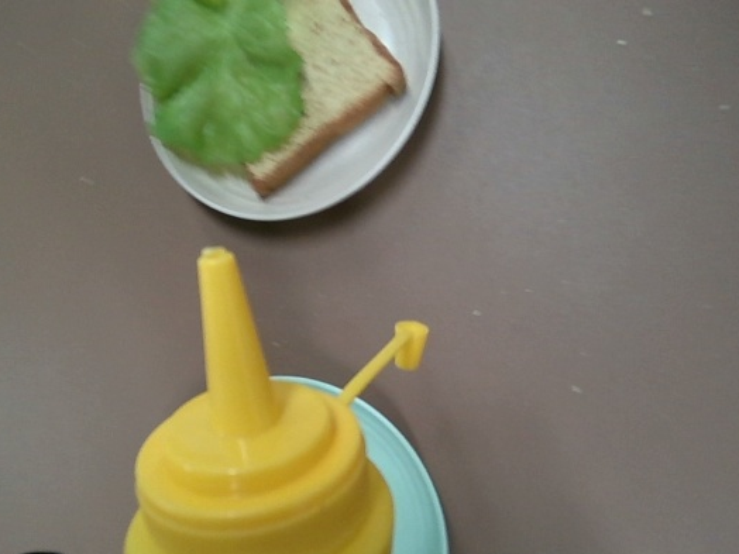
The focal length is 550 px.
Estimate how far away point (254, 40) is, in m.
0.33
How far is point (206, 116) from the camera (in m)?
0.35
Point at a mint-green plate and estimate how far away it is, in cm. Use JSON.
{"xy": [409, 494], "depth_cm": 32.7}
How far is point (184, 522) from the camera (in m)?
0.08
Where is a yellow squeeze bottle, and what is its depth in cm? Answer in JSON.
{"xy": [254, 523], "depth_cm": 8.2}
